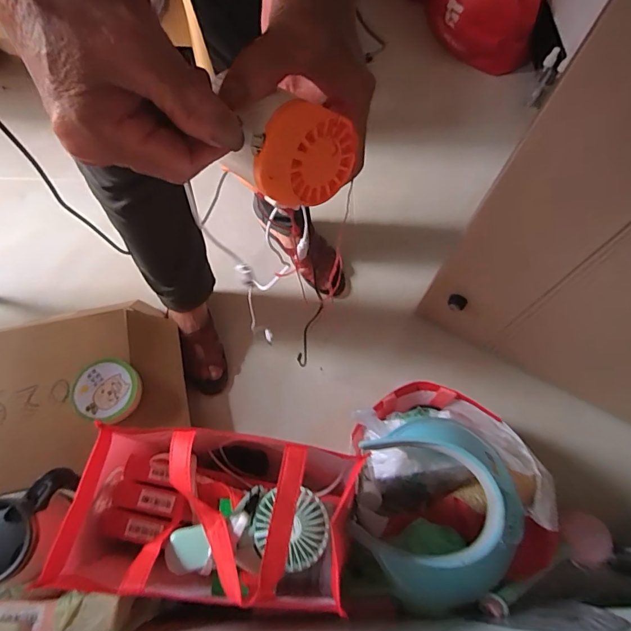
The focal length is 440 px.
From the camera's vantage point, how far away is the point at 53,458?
0.650 meters

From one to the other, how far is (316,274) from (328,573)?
0.525 meters

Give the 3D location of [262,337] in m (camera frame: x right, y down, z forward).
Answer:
(-0.100, 0.041, 0.832)

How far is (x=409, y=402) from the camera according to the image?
2.367 ft

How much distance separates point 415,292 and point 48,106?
756mm

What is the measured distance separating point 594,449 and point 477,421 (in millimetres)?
274

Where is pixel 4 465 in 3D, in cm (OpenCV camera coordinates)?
(-45.5, 21.9, 64.2)

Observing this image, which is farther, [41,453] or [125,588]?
[41,453]

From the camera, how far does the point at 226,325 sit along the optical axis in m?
0.829

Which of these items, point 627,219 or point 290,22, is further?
point 627,219

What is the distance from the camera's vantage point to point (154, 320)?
758mm

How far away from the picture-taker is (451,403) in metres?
0.711

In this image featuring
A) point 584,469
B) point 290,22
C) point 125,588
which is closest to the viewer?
point 290,22

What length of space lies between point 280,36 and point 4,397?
0.712m

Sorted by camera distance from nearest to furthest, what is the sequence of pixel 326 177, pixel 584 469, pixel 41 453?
pixel 326 177 < pixel 41 453 < pixel 584 469

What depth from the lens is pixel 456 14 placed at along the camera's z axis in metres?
1.085

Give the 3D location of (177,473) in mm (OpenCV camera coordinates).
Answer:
(-143, 164, 455)

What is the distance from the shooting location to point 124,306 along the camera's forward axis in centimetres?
76.6

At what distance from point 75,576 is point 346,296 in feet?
2.024

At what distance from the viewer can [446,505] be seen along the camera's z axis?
63.8 cm

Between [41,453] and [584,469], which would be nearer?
[41,453]

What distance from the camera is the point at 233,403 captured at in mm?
778

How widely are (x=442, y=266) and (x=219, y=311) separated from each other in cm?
43.8
